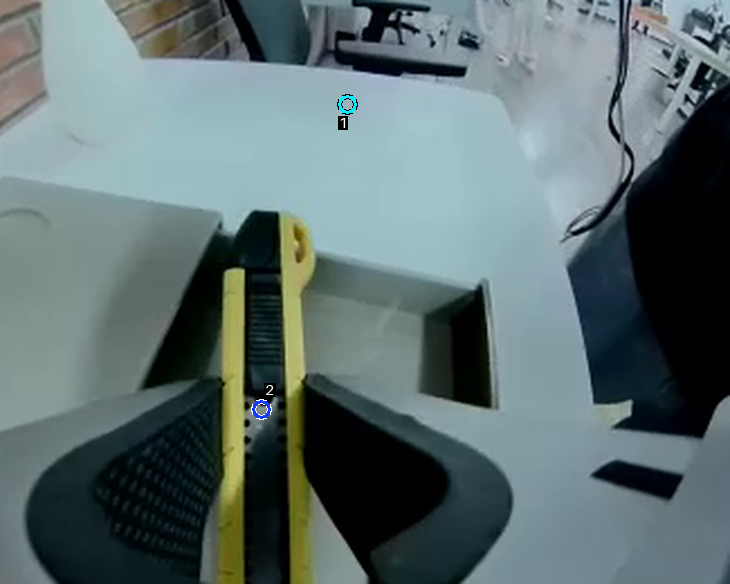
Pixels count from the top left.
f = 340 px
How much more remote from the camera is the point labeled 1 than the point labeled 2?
Approx. 23.1 cm
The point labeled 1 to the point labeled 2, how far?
Approx. 33.3 cm
